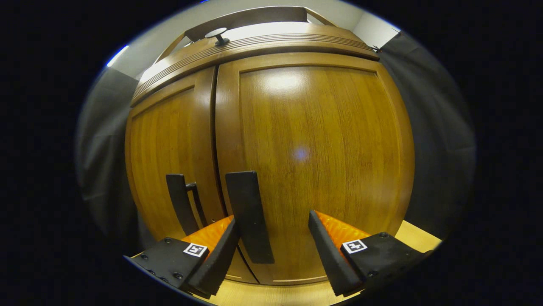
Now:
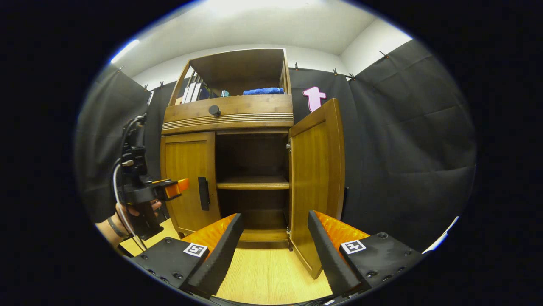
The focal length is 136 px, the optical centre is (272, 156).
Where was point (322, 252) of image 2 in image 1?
on the gripper
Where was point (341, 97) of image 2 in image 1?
hidden
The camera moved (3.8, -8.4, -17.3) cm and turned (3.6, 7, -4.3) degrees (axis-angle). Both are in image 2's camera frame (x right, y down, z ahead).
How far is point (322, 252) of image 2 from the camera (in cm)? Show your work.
Same point in image 1: it moves with the camera, so can't triangulate
Estimated depth ≈ 7.6 cm
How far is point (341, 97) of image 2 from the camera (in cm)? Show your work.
Same point in image 1: hidden, so can't triangulate
Estimated depth ≈ 94.7 cm
